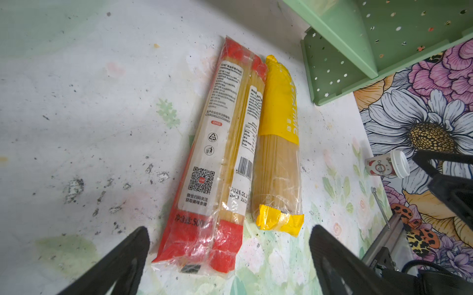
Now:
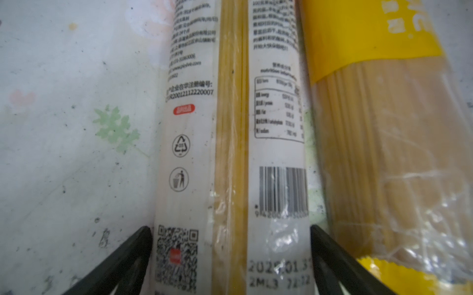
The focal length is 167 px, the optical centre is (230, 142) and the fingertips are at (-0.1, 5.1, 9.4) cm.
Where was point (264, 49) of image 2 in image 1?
[250, 115]
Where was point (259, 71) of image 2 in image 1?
[247, 122]
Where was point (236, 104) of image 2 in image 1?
[237, 130]
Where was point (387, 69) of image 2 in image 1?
[283, 142]
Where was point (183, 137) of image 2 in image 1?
[214, 134]
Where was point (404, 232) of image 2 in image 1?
[275, 196]
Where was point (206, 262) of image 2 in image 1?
[216, 184]
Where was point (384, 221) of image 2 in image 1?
[271, 192]
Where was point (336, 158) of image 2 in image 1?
[260, 168]
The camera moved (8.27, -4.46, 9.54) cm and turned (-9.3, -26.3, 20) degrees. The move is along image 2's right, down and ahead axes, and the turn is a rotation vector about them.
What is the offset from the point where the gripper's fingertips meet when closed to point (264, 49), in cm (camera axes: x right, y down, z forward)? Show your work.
In image 1: (250, 115)
Lens distortion: small
Without the rotation = (250, 115) rotated by (9.3, 26.3, -20) degrees = (321, 57)
Disparity in x = 321 - 264 = 57 px
Pixels from centre = 321 - 230 = 91 px
Depth = (focal length × move right - pixels from centre × move ahead) / disparity = (167 × 8.27 - 91 × 9.54) / 57 = (1381.09 - 868.14) / 57 = 512.95 / 57 = 9.0 cm
Right of the camera ≈ 1.8 cm
Down from the camera ≈ -4.7 cm
Offset = (right, down, depth) - fingertips = (1.8, -4.7, 9.0) - (-0.1, 5.1, 9.4) = (1.9, -9.8, -0.4) cm
Is that point where the fingertips would close? no
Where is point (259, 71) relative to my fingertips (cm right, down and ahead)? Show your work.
In image 1: (247, 122)
Lens distortion: small
Without the rotation = (247, 122) rotated by (9.3, 26.3, -20) degrees = (320, 67)
Disparity in x = 320 - 259 = 61 px
Pixels from centre = 320 - 230 = 90 px
Depth = (focal length × move right - pixels from centre × move ahead) / disparity = (167 × 8.27 - 90 × 9.54) / 61 = (1381.09 - 858.6) / 61 = 522.49 / 61 = 8.6 cm
Right of the camera ≈ 1.4 cm
Down from the camera ≈ -3.4 cm
Offset = (right, down, depth) - fingertips = (1.4, -3.4, 8.6) - (-0.1, 5.1, 9.4) = (1.5, -8.5, -0.8) cm
Is that point where the fingertips would close? no
